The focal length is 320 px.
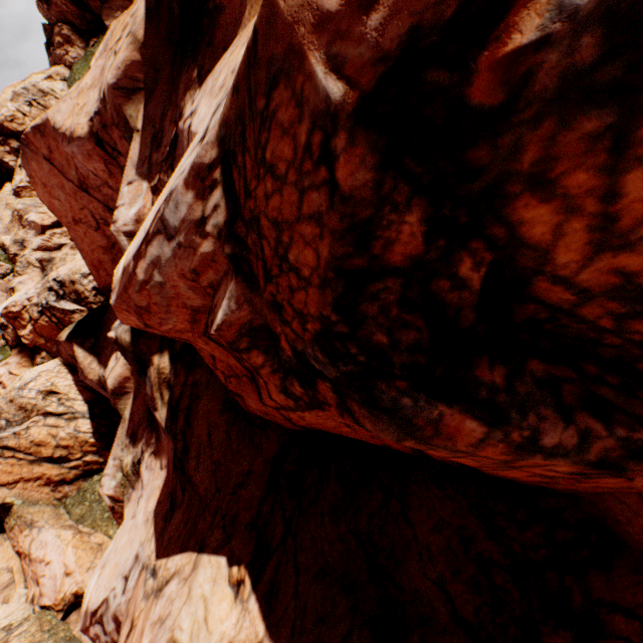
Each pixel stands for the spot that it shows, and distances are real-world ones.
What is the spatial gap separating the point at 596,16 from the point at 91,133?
20827 millimetres

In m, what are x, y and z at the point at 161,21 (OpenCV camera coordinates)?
(-6.28, -11.75, 12.59)

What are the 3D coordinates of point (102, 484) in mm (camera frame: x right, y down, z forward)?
(-12914, 9648, 19000)

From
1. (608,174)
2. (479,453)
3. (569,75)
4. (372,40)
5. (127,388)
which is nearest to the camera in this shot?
(569,75)

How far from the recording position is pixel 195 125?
27.1 feet

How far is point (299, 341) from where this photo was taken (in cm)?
508

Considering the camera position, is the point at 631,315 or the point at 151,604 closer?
the point at 631,315

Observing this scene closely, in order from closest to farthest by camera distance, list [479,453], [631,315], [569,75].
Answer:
[569,75] → [631,315] → [479,453]

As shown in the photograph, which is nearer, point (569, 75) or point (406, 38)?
point (569, 75)

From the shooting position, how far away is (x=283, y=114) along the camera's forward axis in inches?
137

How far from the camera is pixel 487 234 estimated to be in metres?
3.31

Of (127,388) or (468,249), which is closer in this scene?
(468,249)

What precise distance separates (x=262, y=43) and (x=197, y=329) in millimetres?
5851

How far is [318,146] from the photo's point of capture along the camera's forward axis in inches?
125

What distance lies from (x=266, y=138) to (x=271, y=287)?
7.08 feet

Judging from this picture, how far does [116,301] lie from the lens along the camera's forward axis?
7812 millimetres

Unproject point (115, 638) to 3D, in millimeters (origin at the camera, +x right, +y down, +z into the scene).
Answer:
(-7601, 11669, 11836)

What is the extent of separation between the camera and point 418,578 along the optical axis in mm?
6680

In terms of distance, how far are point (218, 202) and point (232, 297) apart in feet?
5.61

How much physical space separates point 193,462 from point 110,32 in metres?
21.7

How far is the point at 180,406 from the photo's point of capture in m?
13.1

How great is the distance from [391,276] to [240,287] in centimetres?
303

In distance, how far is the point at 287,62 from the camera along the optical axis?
323 cm
